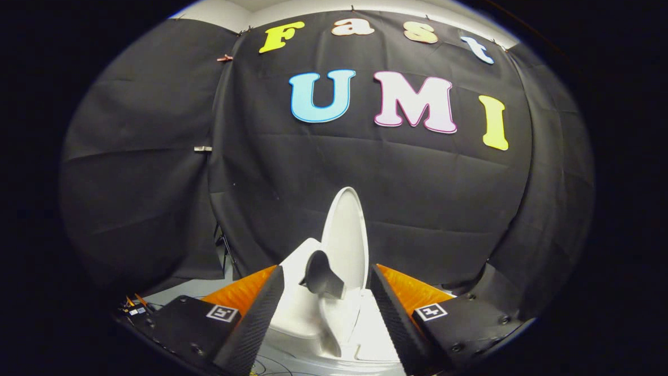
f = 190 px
Of the spot at pixel (278, 246) and the spot at pixel (381, 196), which lies nearer to the camera?
The spot at pixel (381, 196)

Tell me if the black cloth wall at (427, 209) is beyond 100 cm from the camera. Yes or no?
No

distance camera the spot at pixel (270, 252)
97.9 cm

